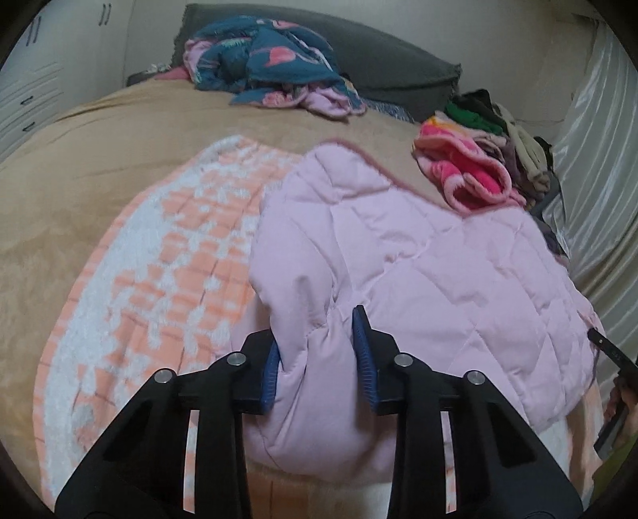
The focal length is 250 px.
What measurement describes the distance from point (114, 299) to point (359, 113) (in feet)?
3.769

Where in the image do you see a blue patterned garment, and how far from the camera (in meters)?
(271, 64), 0.686 meters

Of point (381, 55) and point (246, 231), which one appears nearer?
point (246, 231)

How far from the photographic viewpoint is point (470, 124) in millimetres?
1204

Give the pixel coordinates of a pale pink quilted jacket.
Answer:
(419,255)

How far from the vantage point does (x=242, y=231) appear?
0.905 feet

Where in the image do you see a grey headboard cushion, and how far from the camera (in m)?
[391,67], 1.308 m

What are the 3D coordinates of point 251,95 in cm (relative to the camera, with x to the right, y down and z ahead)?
(-23.9, -56.2, 71.7)

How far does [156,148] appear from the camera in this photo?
1.245 feet

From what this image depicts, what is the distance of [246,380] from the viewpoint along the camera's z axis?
0.069 m

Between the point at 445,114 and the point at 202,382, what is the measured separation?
1984mm

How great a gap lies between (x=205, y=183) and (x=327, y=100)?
65.8 cm

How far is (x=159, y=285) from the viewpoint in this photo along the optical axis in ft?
0.637

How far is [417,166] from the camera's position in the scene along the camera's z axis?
0.684 meters

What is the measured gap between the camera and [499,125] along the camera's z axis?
45.94 inches

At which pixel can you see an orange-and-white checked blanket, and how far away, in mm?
[159, 255], 216 mm

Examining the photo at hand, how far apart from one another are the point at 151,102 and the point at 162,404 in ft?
3.303

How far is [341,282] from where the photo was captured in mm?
142

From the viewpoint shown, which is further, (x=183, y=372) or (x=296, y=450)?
(x=183, y=372)

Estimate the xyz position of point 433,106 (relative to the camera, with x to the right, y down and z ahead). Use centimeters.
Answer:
(85.9, -110.3, 144.8)

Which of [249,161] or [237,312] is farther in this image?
[249,161]
